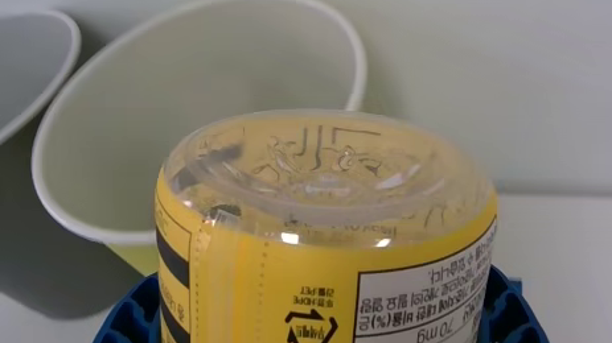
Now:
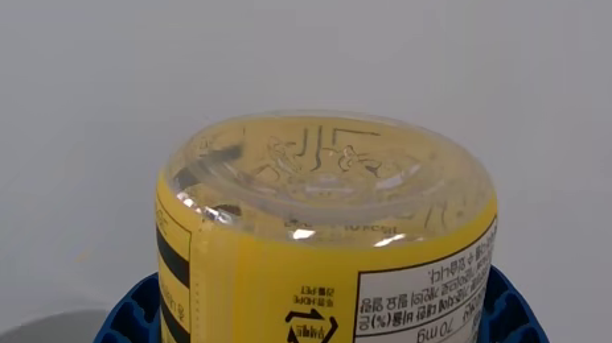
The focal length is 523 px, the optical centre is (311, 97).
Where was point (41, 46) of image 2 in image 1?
out of view
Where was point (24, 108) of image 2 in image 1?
out of view
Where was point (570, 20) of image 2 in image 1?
out of view
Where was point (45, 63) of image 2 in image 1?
out of view
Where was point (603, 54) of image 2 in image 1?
out of view
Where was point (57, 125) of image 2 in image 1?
out of view
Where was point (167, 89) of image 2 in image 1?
out of view
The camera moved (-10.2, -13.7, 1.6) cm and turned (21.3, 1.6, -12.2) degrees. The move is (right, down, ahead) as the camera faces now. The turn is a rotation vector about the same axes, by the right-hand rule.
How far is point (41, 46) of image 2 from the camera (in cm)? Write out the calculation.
Same point in image 1: out of view, so can't triangulate
Depth by eye: about 36.1 cm
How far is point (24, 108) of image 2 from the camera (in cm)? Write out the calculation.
Same point in image 1: out of view, so can't triangulate
Depth by eye: about 38.0 cm
